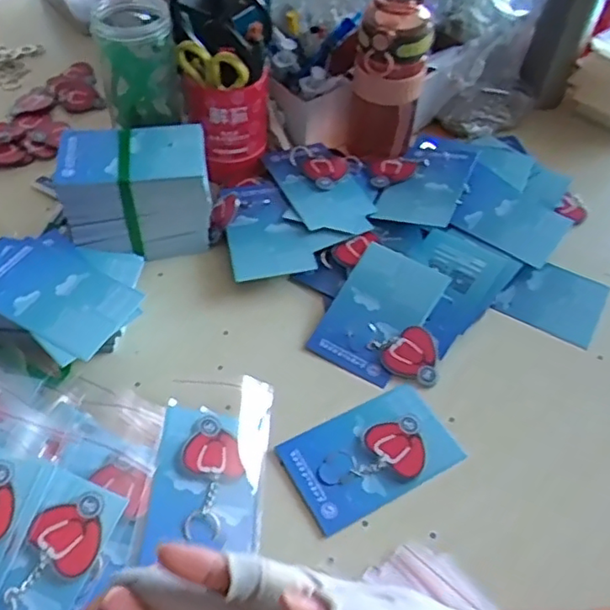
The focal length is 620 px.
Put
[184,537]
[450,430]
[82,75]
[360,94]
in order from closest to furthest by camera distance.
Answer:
[184,537]
[450,430]
[360,94]
[82,75]

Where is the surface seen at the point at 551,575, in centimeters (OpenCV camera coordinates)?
(17.8, 19.6, 47.7)

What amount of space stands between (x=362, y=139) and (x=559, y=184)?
0.235 metres

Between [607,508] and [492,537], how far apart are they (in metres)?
0.104

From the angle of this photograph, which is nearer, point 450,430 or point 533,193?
point 450,430

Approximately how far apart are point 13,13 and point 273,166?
24.92 inches

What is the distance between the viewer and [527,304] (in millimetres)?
633

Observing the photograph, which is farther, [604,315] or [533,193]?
[533,193]

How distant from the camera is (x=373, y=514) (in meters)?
0.486

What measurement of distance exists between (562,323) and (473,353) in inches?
4.17

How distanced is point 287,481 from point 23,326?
0.805ft

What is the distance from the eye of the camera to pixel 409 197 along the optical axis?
0.678m

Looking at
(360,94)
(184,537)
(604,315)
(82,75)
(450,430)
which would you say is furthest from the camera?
(82,75)

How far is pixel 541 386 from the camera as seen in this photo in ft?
1.889

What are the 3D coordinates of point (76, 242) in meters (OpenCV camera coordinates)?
(-0.220, -0.060, 0.582)

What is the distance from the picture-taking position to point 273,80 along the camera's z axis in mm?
722

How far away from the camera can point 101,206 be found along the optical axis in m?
0.562

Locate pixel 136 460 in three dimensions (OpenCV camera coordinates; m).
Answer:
(-0.124, 0.114, 0.454)

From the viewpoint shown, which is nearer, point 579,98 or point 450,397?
point 450,397

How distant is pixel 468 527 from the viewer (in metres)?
0.489

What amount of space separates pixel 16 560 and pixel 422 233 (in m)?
0.472

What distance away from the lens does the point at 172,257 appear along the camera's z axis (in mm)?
633

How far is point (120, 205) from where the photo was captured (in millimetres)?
566
